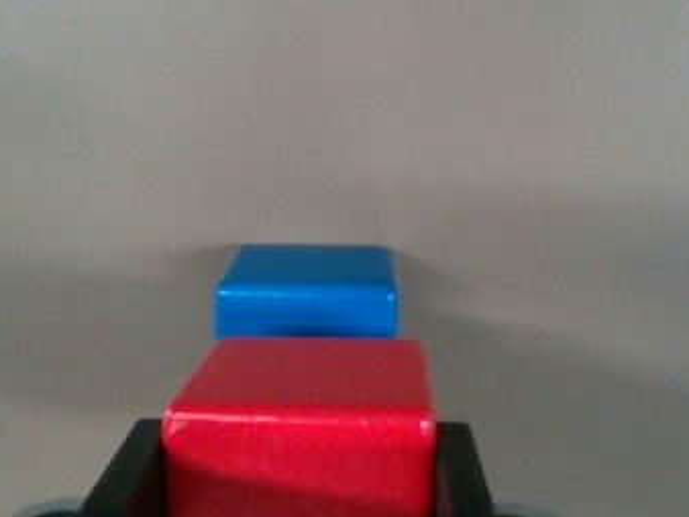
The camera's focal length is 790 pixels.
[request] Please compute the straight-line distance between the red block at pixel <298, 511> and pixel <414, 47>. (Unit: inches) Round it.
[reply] 6 in.
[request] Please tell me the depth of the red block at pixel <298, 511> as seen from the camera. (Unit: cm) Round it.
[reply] 15 cm.
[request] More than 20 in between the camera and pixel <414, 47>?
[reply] No.
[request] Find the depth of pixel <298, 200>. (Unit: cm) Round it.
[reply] 26 cm.
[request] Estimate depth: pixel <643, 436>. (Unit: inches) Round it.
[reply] 11 in.
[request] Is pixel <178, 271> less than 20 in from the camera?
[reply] Yes.
